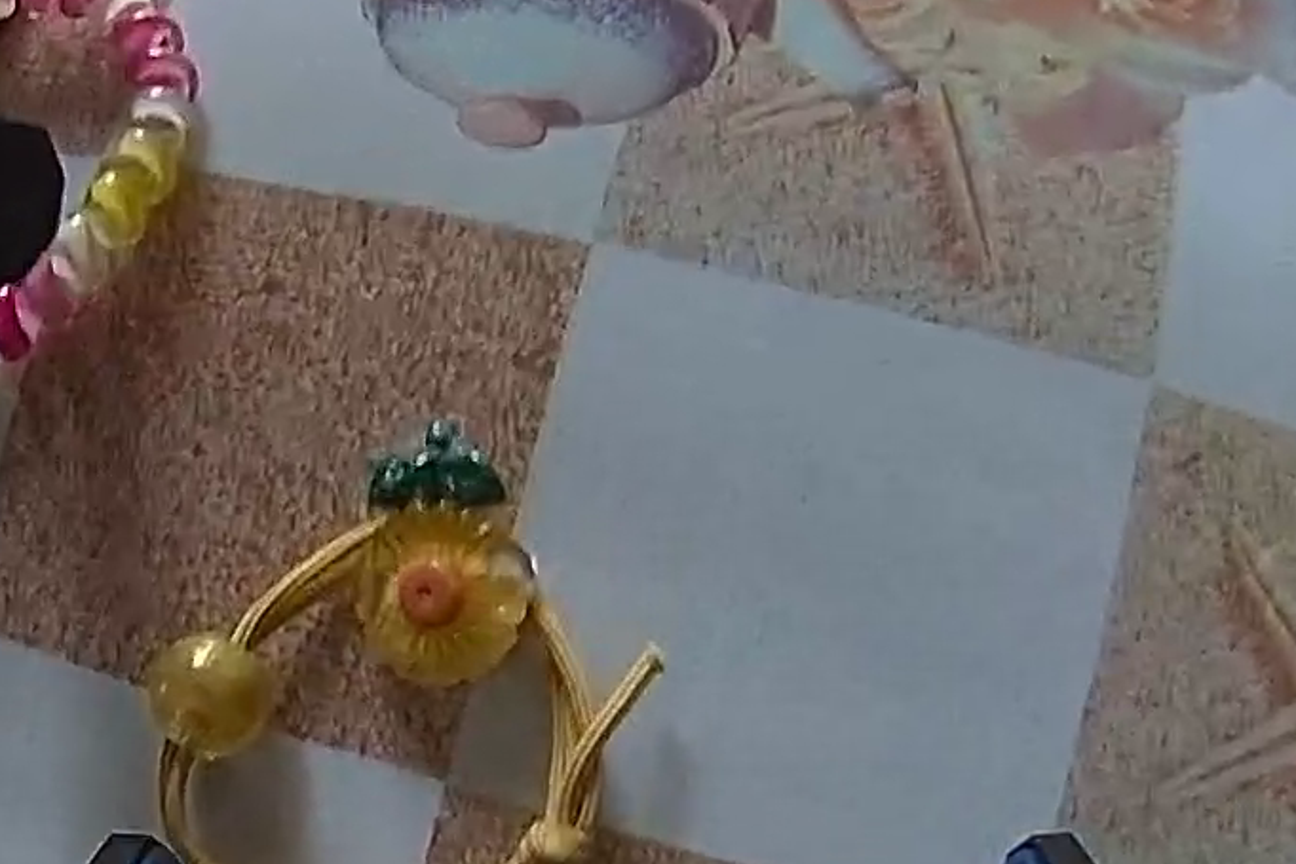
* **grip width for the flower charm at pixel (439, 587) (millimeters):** 18
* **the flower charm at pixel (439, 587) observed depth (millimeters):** 120
